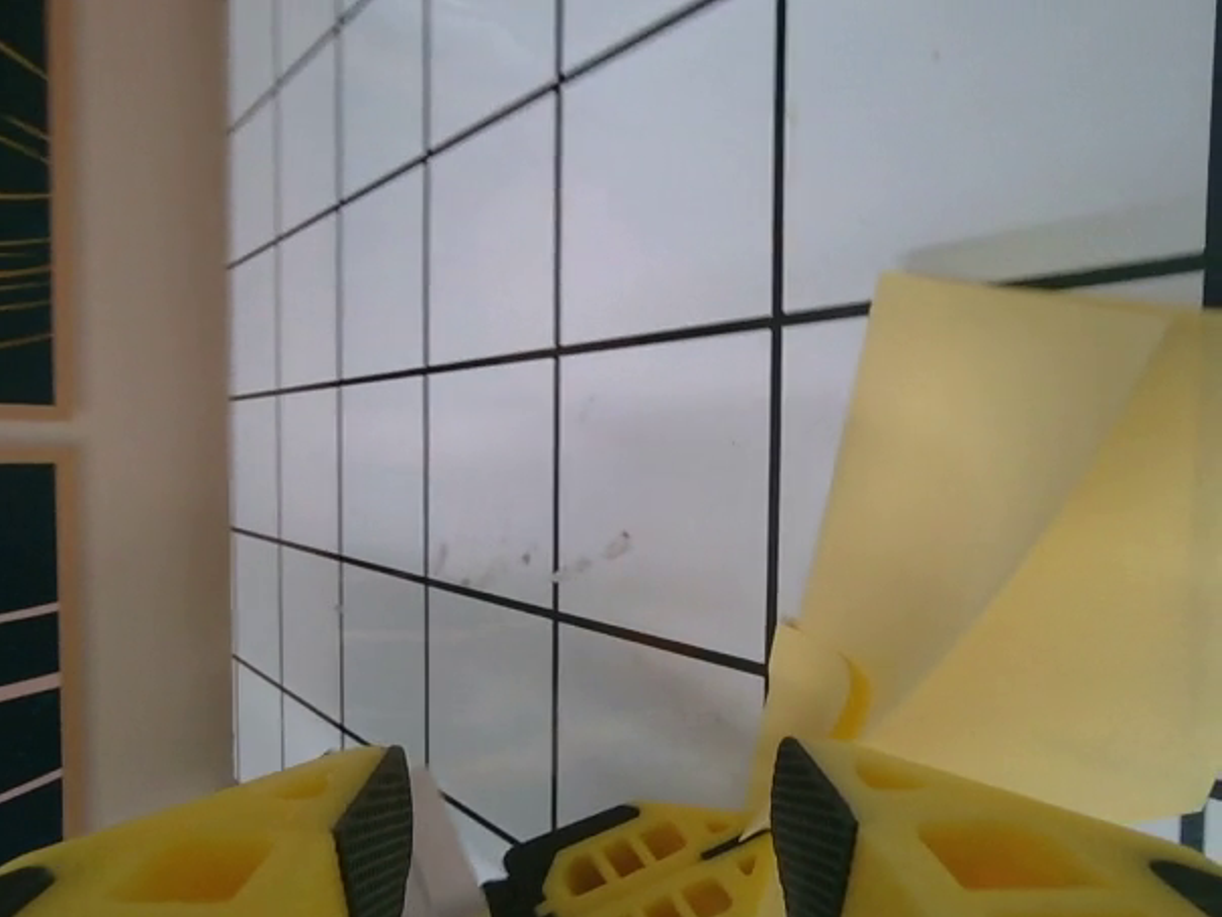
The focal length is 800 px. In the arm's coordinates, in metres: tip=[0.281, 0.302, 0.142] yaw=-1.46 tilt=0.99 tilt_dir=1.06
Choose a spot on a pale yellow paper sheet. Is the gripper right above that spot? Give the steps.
Pale yellow paper sheet: at (1008, 626)
Where the gripper would land: (1049, 656)
Offset right in the image: about -0.008 m
Offset up in the image: about 0.006 m
Image right, in the arm's axes = (cos(yaw), sin(yaw)) = (cos(-1.46), sin(-1.46)) = (0.111, -0.994)
Image up, in the arm's axes = (-sin(yaw), cos(yaw)) = (0.994, 0.111)
Move = offset right * image right + offset up * image up = -0.008 * (0.111, -0.994) + 0.006 * (0.994, 0.111) = (0.005, 0.009) m
Goal = tip + move = (0.281, 0.302) + (0.005, 0.009) = (0.286, 0.311) m
Distance to move = sqrt(0.005^2 + 0.009^2) = 0.010 m
Lined up (within 0.02 m)? 0.010 < 0.02, so yes
